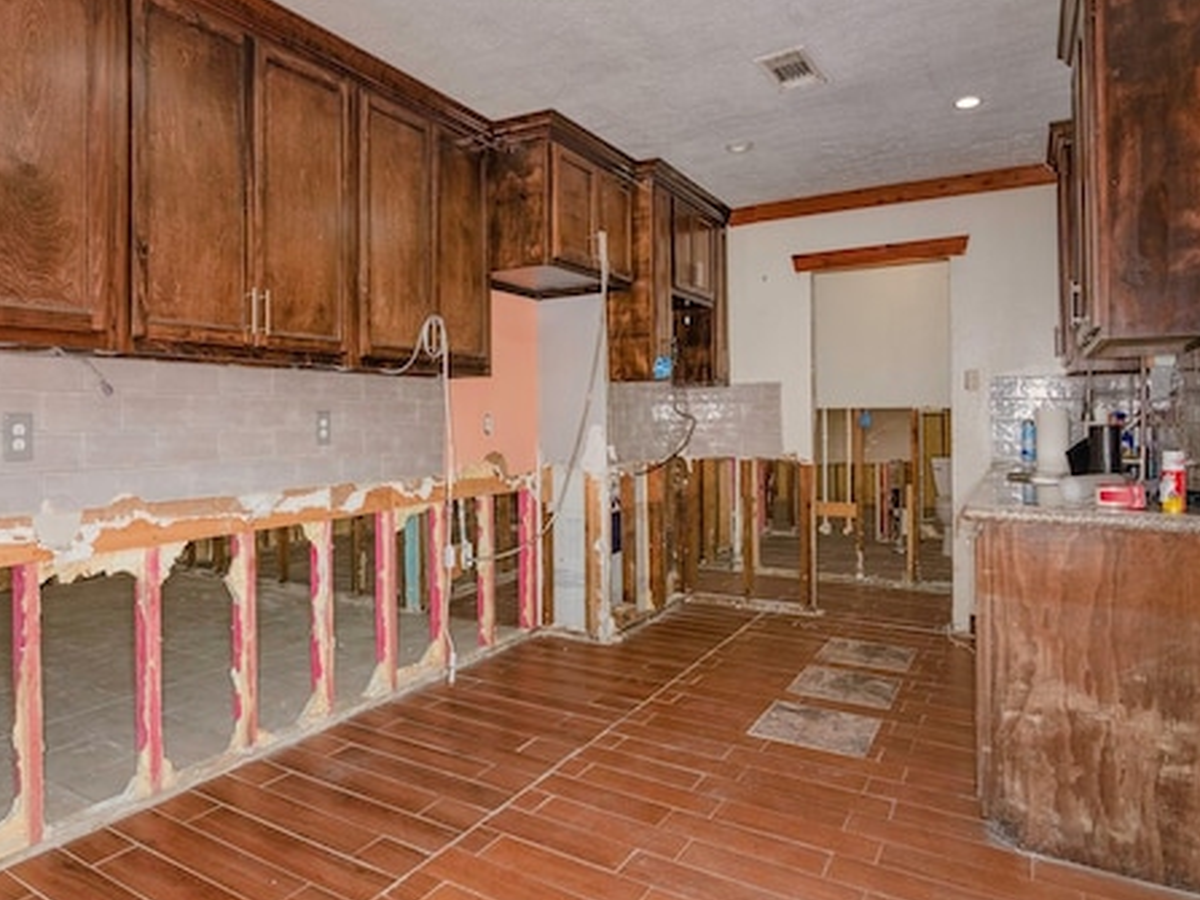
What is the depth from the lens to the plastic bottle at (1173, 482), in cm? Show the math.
Opposite edges: (1173, 450), (1173, 514)
True size across the view ≈ 18.8 cm
Size in pixels = 514 − 450 = 64 px
Focal length ≈ 790 px
Depth = focal length × true size ÷ size in pixels = 790 × 18.8 ÷ 64 = 232.1 cm
